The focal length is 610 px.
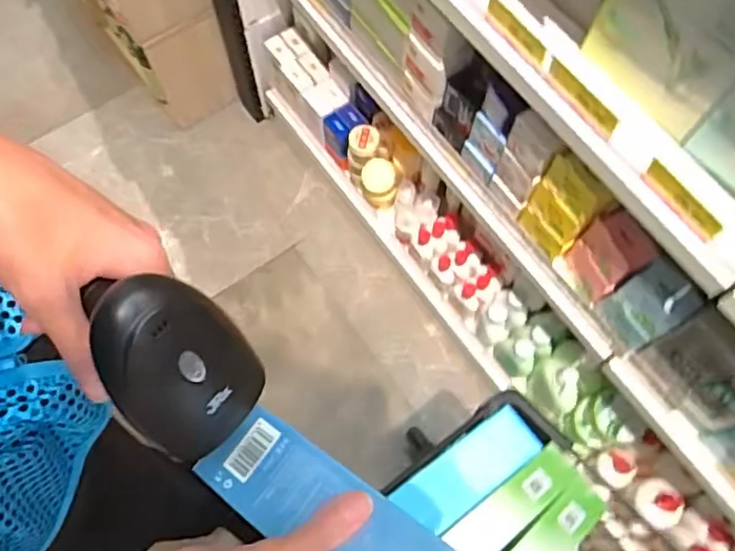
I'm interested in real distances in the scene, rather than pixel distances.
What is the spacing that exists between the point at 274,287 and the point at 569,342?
657 mm

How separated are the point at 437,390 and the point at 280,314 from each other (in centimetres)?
39.2

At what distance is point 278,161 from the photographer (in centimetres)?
154.7

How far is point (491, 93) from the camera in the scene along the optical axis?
0.814m

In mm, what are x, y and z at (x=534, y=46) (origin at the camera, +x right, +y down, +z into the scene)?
(179, -245, 656)

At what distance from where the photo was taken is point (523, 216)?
2.867 feet

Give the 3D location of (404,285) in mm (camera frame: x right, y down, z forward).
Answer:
(83, 22, 1383)

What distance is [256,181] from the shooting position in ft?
5.098

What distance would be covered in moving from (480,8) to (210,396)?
569 mm

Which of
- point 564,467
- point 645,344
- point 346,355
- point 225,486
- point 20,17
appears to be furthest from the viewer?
point 20,17

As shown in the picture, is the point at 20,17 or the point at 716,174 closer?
the point at 716,174

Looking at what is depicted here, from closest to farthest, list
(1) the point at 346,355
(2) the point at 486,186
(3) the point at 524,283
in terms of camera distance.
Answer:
(2) the point at 486,186
(3) the point at 524,283
(1) the point at 346,355

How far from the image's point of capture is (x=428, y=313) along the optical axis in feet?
4.434

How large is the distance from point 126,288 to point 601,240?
27.37 inches

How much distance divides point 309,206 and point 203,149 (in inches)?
12.66

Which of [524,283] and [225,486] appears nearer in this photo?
[225,486]

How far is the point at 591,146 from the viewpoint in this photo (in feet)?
2.128

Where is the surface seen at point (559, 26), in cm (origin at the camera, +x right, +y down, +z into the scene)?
(21.6, -27.9, 68.8)

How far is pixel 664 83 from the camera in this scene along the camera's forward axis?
2.027 ft

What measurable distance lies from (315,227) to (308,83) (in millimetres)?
358

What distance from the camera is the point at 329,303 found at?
1.380 m

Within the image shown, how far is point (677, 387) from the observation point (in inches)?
31.95

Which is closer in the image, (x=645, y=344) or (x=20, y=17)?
(x=645, y=344)
